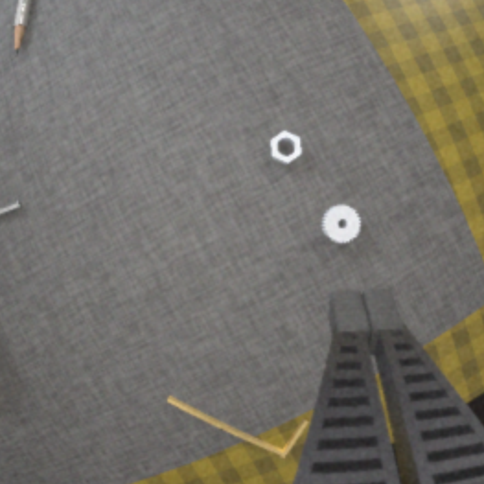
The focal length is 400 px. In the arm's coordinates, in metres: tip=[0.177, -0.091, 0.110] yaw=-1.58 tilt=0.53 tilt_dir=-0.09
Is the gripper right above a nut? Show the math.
Nut: pixel (288, 138)
Where the gripper would land: (314, 272)
Error right in the picture ≈ -0.016 m
Error up in the picture ≈ 0.077 m
Picture right, in the arm's axes = (cos(yaw), sin(yaw)) = (cos(-1.58), sin(-1.58)) = (-0.009, -1.000)
Picture up, in the arm's axes = (-sin(yaw), cos(yaw)) = (1.000, -0.009)
Move = error right × picture right + error up × picture up = -0.016 × (-0.009, -1.000) + 0.077 × (1.000, -0.009) = (0.077, 0.015) m
New position = tip + move = (0.177, -0.091) + (0.077, 0.015) = (0.254, -0.076) m
Length of the move = √(0.077² + 0.015²) = 0.078 m
Lined up (within 0.02 m)? 0.078 ≥ 0.02, so no
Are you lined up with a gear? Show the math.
Gear: pixel (343, 216)
Where the gripper would land: (314, 272)
Error right in the picture ≈ 0.015 m
Error up in the picture ≈ 0.032 m
Picture right, in the arm's axes = (cos(yaw), sin(yaw)) = (cos(-1.58), sin(-1.58)) = (-0.009, -1.000)
Picture up, in the arm's axes = (-sin(yaw), cos(yaw)) = (1.000, -0.009)
Move = error right × picture right + error up × picture up = 0.015 × (-0.009, -1.000) + 0.032 × (1.000, -0.009) = (0.032, -0.015) m
New position = tip + move = (0.177, -0.091) + (0.032, -0.015) = (0.209, -0.106) m
Length of the move = √(0.032² + (-0.015)²) = 0.035 m
Lined up (within 0.02 m)? 0.035 ≥ 0.02, so no
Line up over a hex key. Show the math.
Hex key: pixel (240, 433)
Where the gripper would land: (314, 272)
Error right in the picture ≈ -0.044 m
Error up in the picture ≈ -0.101 m
Picture right, in the arm's axes = (cos(yaw), sin(yaw)) = (cos(-1.58), sin(-1.58)) = (-0.009, -1.000)
Picture up, in the arm's axes = (-sin(yaw), cos(yaw)) = (1.000, -0.009)
Move = error right × picture right + error up × picture up = -0.044 × (-0.009, -1.000) + (-0.101) × (1.000, -0.009) = (-0.101, 0.045) m
New position = tip + move = (0.177, -0.091) + (-0.101, 0.045) = (0.076, -0.046) m
Length of the move = √((-0.101)² + 0.045²) = 0.111 m
Lined up already (within 0.02 m)? 0.111 ≥ 0.02, so no
